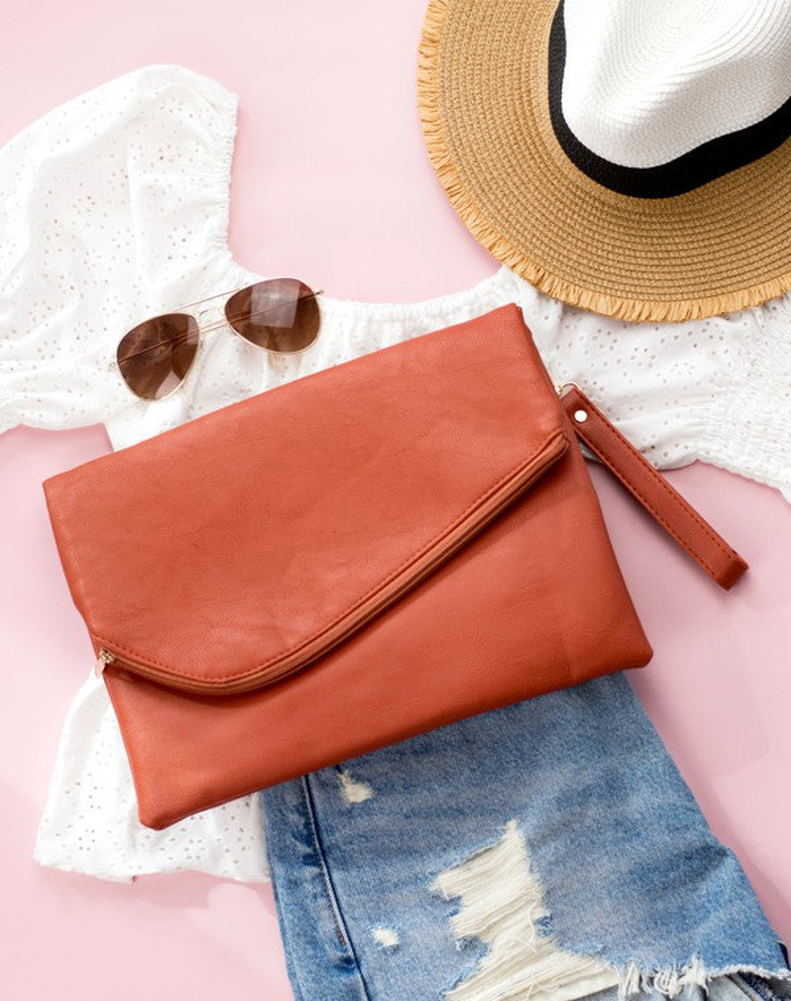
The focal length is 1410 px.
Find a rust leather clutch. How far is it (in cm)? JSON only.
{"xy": [344, 564], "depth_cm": 84.0}
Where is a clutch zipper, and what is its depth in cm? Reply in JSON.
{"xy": [367, 609], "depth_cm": 83.2}
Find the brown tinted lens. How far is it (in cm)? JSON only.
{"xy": [276, 315], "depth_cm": 92.9}
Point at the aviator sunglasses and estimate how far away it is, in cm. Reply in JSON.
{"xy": [243, 312], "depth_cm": 92.8}
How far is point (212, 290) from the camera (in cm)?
95.0
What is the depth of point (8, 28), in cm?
96.7
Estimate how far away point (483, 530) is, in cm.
84.4
